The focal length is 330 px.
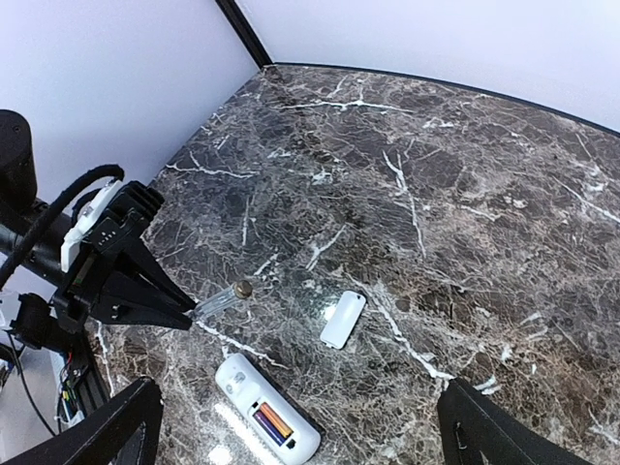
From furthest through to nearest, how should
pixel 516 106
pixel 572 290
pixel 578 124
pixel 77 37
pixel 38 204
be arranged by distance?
pixel 77 37, pixel 516 106, pixel 578 124, pixel 572 290, pixel 38 204

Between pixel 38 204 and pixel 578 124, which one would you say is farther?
pixel 578 124

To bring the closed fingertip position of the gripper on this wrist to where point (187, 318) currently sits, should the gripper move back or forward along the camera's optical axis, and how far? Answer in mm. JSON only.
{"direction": "forward", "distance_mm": 156}

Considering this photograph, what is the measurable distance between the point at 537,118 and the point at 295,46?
1.752 ft

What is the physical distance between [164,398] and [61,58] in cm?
64.7

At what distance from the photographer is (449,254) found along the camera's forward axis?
323 millimetres

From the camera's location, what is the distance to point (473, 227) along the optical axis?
32.5cm

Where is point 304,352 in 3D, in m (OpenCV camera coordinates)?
(0.004, 0.125, 0.335)

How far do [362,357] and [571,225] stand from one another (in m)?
0.263

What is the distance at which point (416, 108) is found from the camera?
1.486 ft

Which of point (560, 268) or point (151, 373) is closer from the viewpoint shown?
point (560, 268)

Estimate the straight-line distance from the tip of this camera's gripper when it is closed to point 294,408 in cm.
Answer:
24.6

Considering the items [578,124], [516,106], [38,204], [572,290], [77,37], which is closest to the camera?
[38,204]

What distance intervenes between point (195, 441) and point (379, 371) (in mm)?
230

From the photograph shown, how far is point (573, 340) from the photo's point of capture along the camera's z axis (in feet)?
0.723

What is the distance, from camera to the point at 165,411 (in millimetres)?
362

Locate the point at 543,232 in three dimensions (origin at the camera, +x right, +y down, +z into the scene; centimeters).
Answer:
(25.4, -0.1, 28.4)

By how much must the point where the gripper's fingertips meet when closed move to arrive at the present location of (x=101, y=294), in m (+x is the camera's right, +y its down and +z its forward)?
(-0.140, -0.010, 0.108)

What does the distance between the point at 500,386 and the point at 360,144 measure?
35.6 cm

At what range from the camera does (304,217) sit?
43.4 cm

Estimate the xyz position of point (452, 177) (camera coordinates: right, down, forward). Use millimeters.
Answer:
(183, -67, 367)

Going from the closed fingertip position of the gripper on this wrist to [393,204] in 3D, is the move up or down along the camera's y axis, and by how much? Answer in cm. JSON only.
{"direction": "up", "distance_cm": 8.6}

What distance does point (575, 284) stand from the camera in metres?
0.243

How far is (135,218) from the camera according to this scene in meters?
0.165

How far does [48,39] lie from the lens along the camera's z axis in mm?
441

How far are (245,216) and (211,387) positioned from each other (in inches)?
9.62

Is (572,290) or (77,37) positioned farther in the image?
(77,37)
